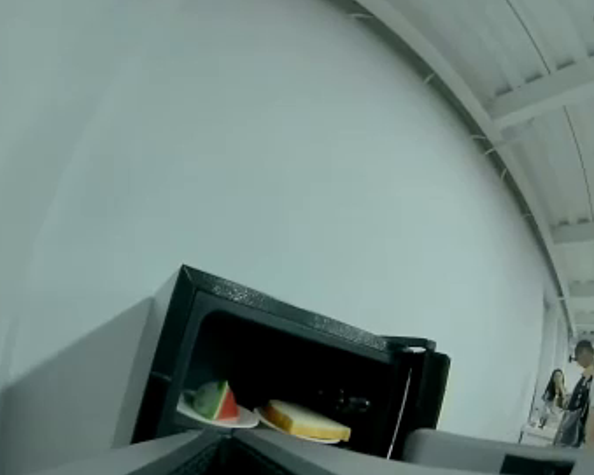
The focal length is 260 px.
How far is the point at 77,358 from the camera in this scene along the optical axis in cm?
35.4

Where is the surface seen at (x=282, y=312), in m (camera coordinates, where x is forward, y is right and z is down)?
(0.284, -0.014, 0.082)

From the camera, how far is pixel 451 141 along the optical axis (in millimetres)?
1573

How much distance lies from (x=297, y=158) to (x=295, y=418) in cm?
67.6

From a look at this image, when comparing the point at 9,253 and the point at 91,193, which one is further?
the point at 91,193

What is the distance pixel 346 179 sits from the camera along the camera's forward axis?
897mm

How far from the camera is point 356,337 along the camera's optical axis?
1.114 ft

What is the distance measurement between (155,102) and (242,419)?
0.717m

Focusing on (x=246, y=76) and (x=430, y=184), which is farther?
(x=430, y=184)

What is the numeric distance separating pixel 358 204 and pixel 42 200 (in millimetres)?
855

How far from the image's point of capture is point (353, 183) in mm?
911

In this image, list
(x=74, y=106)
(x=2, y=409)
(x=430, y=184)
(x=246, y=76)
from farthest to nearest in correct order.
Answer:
(x=430, y=184)
(x=246, y=76)
(x=74, y=106)
(x=2, y=409)

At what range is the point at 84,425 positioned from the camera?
12.65 inches

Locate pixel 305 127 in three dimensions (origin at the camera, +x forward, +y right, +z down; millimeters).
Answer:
(857, 36, -348)

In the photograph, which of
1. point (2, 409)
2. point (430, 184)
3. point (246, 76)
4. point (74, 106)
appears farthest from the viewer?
point (430, 184)

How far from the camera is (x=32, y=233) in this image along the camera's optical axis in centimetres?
34.9

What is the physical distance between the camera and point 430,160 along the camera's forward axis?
4.311 ft

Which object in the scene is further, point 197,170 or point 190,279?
point 197,170

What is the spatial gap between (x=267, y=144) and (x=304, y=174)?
0.134 m

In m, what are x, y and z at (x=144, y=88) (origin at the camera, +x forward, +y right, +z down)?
(0.582, -0.354, -0.400)

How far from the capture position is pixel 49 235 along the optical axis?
0.379 metres

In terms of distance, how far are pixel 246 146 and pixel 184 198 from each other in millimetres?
235

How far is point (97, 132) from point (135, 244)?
0.928ft
